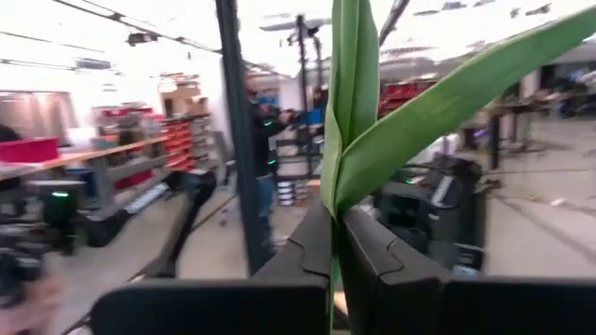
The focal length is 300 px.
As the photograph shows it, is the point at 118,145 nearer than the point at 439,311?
No

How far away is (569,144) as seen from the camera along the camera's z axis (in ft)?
15.987

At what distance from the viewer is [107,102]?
13.152ft

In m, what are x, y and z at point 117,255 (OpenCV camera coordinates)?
(-1.750, 0.891, 2.923)

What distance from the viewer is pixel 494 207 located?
3.373 metres

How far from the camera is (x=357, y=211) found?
9.2 centimetres

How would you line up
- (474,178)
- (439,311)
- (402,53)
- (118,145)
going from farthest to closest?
(402,53) → (118,145) → (474,178) → (439,311)

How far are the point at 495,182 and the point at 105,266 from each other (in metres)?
4.704

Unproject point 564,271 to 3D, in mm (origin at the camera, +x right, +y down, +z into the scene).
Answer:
(1964, 778, 2165)

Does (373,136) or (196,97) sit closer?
(373,136)

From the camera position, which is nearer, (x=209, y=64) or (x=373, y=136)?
(x=373, y=136)

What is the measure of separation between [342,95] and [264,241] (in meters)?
0.569

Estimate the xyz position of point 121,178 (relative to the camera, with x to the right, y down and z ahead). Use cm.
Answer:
(-207.2, 15.9, 354.2)

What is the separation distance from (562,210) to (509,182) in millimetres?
909

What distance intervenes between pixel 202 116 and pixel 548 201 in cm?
464.8

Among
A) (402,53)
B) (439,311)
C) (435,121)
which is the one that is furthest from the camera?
(402,53)

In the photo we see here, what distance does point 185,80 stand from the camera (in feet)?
14.721

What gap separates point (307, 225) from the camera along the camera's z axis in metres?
0.082

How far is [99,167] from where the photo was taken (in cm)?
330.0

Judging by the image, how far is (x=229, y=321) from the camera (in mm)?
35

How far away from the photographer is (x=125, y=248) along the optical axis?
9.985 ft

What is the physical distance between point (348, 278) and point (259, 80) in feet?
15.270

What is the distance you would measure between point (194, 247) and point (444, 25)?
14.628 ft
